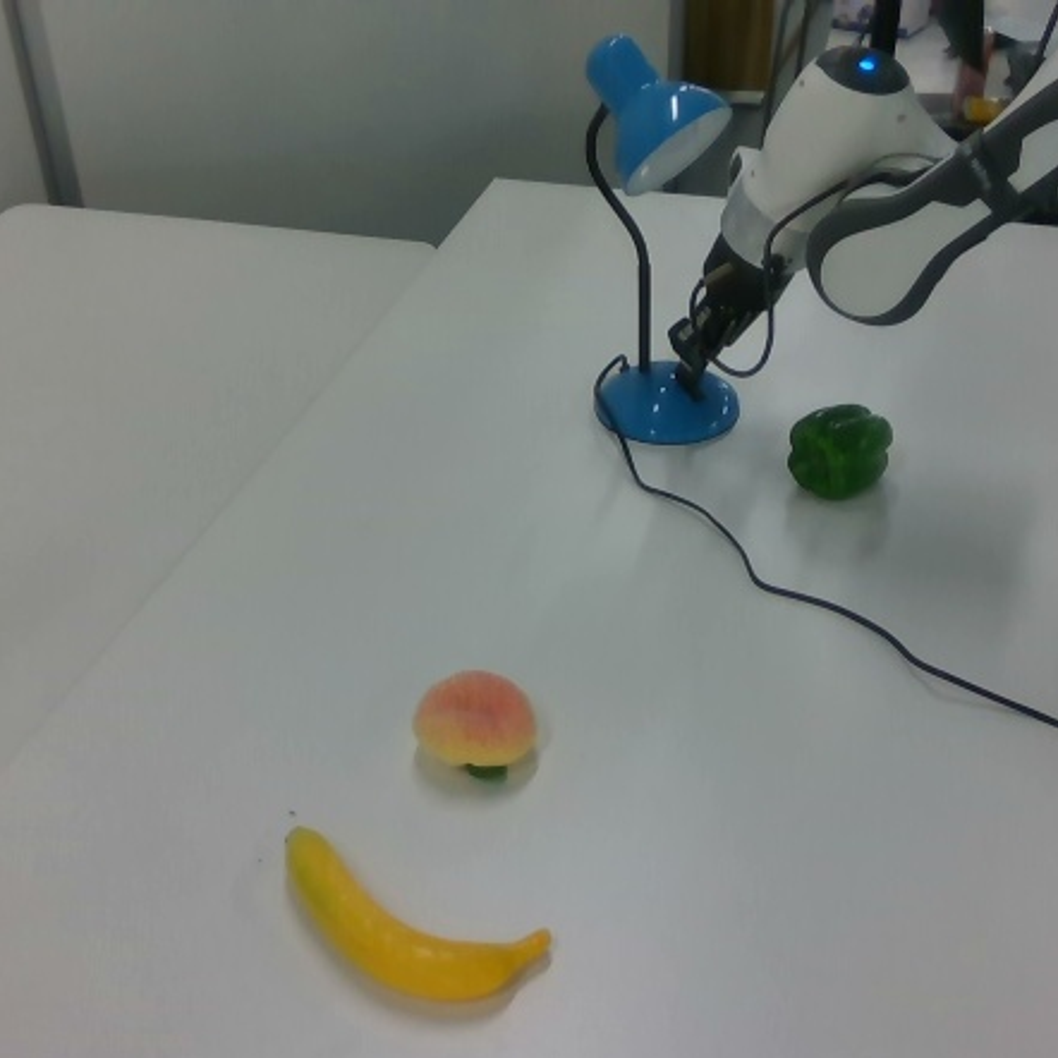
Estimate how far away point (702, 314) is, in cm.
128.6
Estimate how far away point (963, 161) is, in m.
1.010
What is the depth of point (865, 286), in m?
1.078
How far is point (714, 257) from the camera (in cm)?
125.5
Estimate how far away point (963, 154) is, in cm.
101.0
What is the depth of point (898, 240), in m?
1.053
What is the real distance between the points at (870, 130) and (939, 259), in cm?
12.7
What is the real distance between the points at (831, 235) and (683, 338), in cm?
22.4
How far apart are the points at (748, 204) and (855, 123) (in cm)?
11.8
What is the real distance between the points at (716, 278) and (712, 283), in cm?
0.8
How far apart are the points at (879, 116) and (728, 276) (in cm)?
19.5
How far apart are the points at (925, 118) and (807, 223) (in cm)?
11.8
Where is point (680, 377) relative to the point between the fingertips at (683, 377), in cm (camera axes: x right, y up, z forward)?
-0.4, -0.2, -1.6
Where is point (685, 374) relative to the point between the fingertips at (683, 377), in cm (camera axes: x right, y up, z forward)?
-0.1, -0.1, -2.3
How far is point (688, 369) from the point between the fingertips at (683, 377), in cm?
2.8
